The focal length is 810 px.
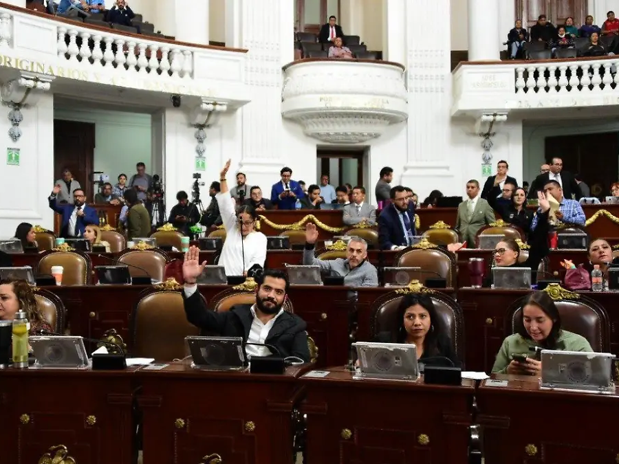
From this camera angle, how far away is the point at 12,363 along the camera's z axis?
3.24 meters

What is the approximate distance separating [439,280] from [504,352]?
1404 millimetres

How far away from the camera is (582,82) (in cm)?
1293

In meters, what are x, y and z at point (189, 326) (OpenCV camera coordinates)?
(-0.64, 0.51, 4.30)

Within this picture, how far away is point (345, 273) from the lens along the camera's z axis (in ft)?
19.6

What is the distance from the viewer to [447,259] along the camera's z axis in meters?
6.01

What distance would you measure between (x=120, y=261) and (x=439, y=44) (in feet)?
29.3

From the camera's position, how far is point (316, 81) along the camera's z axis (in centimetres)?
1296

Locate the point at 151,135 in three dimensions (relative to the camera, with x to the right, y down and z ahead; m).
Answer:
(-2.71, -1.66, 13.74)

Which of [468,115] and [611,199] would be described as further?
[468,115]

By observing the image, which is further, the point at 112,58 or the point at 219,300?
the point at 112,58

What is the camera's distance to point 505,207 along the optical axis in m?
8.98

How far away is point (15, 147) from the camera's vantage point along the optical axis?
1082 centimetres

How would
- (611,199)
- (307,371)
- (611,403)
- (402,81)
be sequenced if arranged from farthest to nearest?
1. (402,81)
2. (611,199)
3. (307,371)
4. (611,403)

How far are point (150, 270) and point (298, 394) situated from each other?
346cm

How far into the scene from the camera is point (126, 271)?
5.43m

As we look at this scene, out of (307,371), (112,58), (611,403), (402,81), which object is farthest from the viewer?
(402,81)

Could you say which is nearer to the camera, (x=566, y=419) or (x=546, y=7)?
(x=566, y=419)

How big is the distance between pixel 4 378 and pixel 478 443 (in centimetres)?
181

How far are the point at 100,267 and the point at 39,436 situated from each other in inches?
96.3

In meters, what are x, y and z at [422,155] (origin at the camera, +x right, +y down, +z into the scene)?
(1.92, -1.30, 13.75)

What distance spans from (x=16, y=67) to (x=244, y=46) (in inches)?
161

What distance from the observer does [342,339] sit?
204 inches
